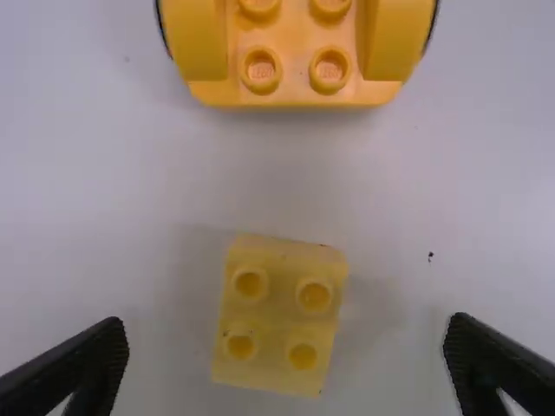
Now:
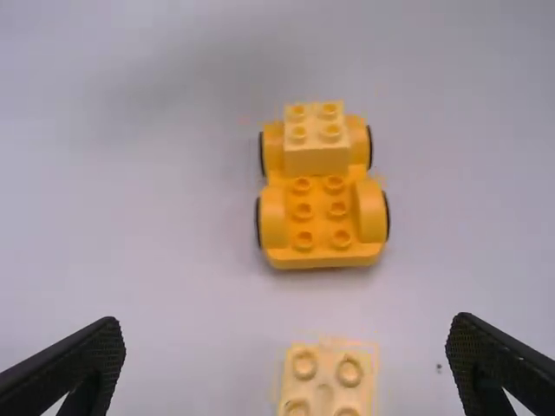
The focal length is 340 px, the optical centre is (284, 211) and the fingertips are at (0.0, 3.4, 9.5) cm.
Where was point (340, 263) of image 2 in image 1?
[323, 107]
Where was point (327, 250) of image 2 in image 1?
[303, 88]
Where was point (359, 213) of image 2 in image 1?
[374, 17]
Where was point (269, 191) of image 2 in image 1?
out of view
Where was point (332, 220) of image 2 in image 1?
[318, 22]
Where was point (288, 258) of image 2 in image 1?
[229, 103]
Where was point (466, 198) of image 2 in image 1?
out of view
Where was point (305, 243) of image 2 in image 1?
[262, 74]
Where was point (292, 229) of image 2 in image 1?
[237, 40]
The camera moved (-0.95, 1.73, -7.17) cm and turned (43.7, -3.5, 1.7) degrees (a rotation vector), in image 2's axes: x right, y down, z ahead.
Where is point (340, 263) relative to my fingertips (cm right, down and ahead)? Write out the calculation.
Match in image 1: (323, 107)
Lens distortion: small
Without the rotation = (323, 107) rotated by (-43.7, 3.5, -1.7) degrees = (350, 381)
Shift in y = 381 − 263 = 118 px
Pixels from centre = 381 − 211 = 170 px
Depth = (focal length × move down − pixels from centre × move ahead) ÷ shift = (340 × 1.73 − 170 × (-7.17)) ÷ 118 = (588.2 − (-1218.9)) ÷ 118 = 1807.1 ÷ 118 = 15.3 cm
Right of the camera = (x − centre x) × depth ÷ focal length = (340 − 284) × 15.3 ÷ 340 = 2.5 cm
Down from the camera = (y − centre y) × depth ÷ focal length = (263 − 211) × 15.3 ÷ 340 = 2.3 cm
Offset = (right, down, depth) − fingertips = (2.5, 2.3, 15.3) − (0.0, 3.4, 9.5) = (2.5, -1.1, 5.8) cm
Between the fingers? no
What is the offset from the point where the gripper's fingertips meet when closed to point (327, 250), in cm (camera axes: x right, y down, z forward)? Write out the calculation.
Match in image 1: (303, 88)
Lens distortion: small
Without the rotation = (303, 88) rotated by (-43.7, 3.5, -1.7) degrees = (326, 360)
Shift in y = 360 − 250 = 110 px
Pixels from centre = 360 − 211 = 149 px
Depth = (focal length × move down − pixels from centre × move ahead) ÷ shift = (340 × 1.73 − 149 × (-7.17)) ÷ 110 = (588.2 − (-1068.33)) ÷ 110 = 1656.53 ÷ 110 = 15.1 cm
Right of the camera = (x − centre x) × depth ÷ focal length = (327 − 284) × 15.1 ÷ 340 = 1.9 cm
Down from the camera = (y − centre y) × depth ÷ focal length = (250 − 211) × 15.1 ÷ 340 = 1.7 cm
Offset = (right, down, depth) − fingertips = (1.9, 1.7, 15.1) − (0.0, 3.4, 9.5) = (1.9, -1.7, 5.6) cm
Between the fingers? no
